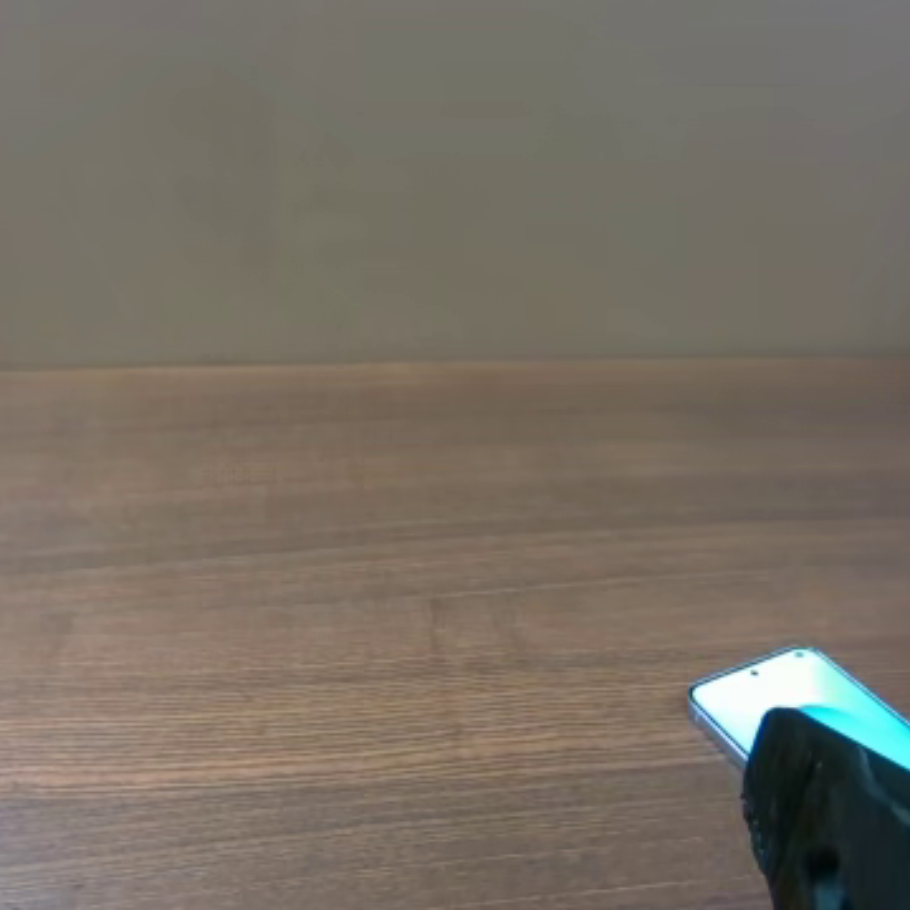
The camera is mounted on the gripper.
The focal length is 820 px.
Question: The phone at pixel (794,678) sideways from the fingers: how far, in cm? A rough figure will do.
Answer: 18 right

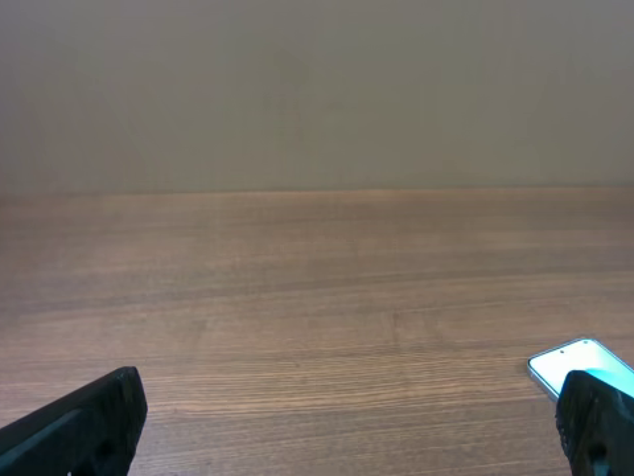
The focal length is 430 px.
Question: The phone at pixel (583,355) sideways from the fingers: how far, in cm? A rough figure will do.
Answer: 18 right

